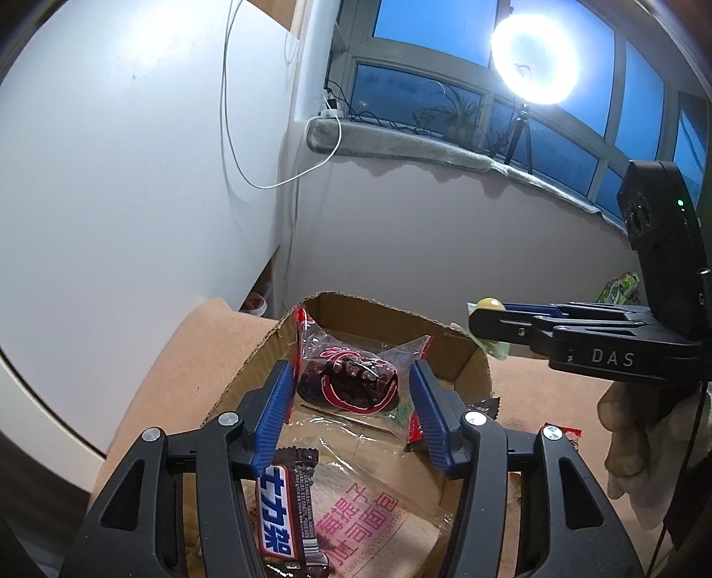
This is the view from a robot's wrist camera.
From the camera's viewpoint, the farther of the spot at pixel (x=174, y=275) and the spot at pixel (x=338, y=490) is the spot at pixel (x=174, y=275).
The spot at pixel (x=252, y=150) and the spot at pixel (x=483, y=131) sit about 45 inches from each other.
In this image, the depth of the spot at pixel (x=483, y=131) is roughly 39 inches.
